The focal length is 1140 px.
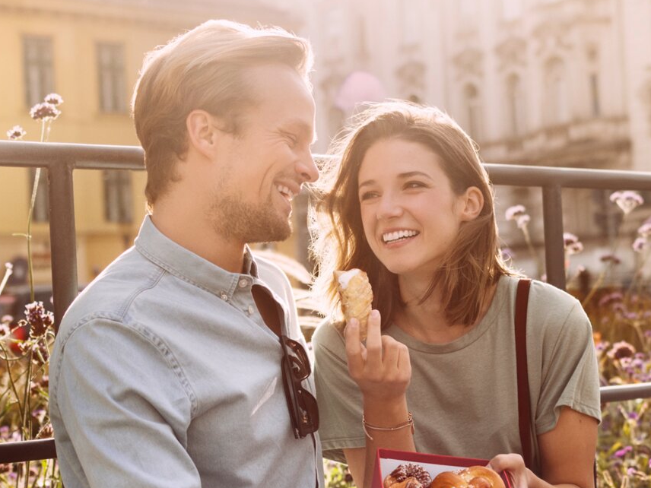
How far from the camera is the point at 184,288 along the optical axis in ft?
5.97

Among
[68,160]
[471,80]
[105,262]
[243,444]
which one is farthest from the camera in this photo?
[471,80]

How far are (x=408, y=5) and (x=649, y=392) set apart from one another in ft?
124

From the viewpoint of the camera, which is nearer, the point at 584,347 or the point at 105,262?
the point at 584,347

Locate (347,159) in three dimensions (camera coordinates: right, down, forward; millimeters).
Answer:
(49, -185, 2482)

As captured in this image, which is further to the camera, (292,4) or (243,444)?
(292,4)

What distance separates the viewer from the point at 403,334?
7.85ft

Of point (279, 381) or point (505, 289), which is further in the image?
point (505, 289)

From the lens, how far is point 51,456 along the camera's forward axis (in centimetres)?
211

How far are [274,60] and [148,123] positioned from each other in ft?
0.77

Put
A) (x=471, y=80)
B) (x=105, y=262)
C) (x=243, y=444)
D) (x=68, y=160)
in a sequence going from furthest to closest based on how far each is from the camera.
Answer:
1. (x=471, y=80)
2. (x=105, y=262)
3. (x=68, y=160)
4. (x=243, y=444)

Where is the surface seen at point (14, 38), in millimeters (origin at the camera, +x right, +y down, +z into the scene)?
(-8347, -5521, 30933)

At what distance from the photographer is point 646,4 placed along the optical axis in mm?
32749

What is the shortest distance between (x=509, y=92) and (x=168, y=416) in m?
36.5

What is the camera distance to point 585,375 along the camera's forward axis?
222cm

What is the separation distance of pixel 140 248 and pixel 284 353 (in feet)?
0.97

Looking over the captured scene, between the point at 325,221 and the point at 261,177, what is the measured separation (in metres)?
0.69

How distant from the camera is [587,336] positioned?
2.28m

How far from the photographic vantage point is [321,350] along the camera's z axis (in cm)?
233

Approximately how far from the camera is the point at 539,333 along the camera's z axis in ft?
7.47

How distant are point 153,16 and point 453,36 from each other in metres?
11.0

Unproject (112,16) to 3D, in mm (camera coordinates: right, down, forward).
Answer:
(-5903, -6334, 31948)

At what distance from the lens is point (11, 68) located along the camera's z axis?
30969mm
